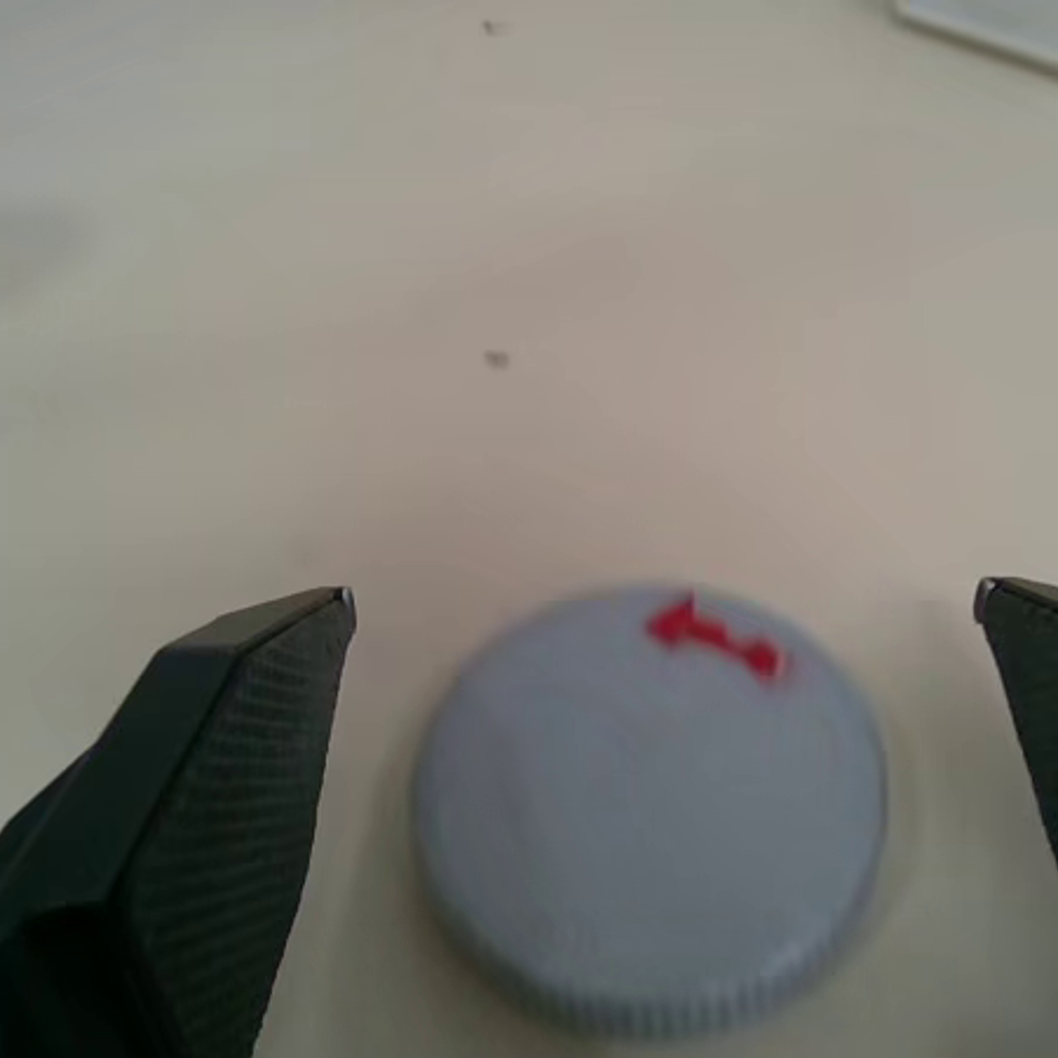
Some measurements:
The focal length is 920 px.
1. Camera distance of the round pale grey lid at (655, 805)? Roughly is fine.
93 mm
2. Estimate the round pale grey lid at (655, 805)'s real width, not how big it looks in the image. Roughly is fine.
49 mm
